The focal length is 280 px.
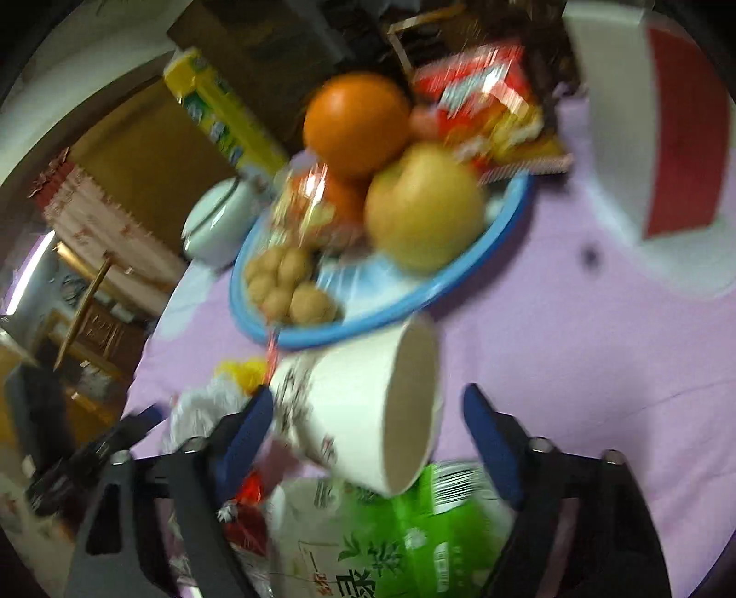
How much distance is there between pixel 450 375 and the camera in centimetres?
14.0

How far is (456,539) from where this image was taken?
0.090 meters

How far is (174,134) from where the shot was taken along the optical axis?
4.595ft

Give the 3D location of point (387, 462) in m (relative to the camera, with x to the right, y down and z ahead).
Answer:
(0.007, 0.056, 0.097)

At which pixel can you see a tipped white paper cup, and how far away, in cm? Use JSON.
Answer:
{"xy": [364, 405], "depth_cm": 10.1}

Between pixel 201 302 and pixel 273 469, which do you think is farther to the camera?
pixel 201 302

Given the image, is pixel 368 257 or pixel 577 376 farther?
pixel 368 257

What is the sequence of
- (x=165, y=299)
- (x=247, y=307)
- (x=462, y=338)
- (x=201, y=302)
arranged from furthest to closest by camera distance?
(x=165, y=299) > (x=201, y=302) > (x=247, y=307) > (x=462, y=338)

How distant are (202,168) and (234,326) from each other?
2127mm

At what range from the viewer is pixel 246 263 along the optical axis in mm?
283

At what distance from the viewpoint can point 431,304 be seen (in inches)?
6.61

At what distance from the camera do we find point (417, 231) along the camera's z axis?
13.6 cm

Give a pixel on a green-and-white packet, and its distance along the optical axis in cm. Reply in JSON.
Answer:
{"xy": [405, 538], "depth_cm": 10.1}

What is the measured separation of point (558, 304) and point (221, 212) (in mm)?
366

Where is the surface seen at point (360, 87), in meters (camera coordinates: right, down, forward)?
(-0.005, -0.129, 0.123)

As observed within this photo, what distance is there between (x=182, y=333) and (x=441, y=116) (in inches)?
15.71

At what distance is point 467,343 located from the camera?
5.69 inches

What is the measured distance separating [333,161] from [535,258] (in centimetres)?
13.3

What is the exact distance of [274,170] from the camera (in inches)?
13.25
